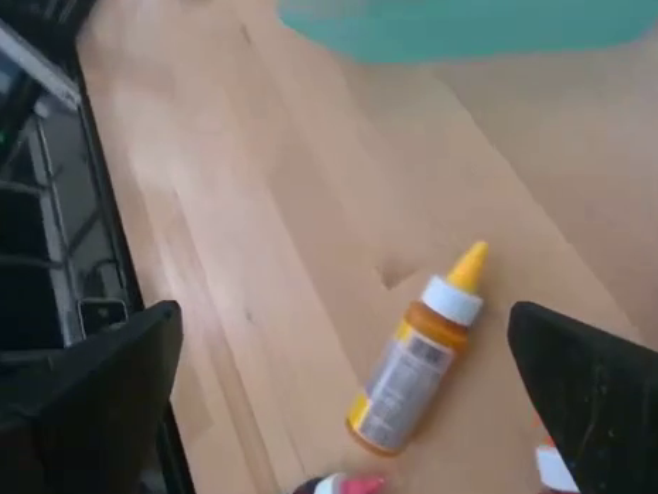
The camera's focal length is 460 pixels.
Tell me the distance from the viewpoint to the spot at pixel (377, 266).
275 millimetres
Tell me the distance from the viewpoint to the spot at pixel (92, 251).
492 millimetres
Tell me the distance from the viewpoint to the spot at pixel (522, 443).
219 millimetres
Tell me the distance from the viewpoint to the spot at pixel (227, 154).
370 millimetres
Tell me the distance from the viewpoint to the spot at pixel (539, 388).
93 millimetres
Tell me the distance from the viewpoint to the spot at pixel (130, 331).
81 millimetres
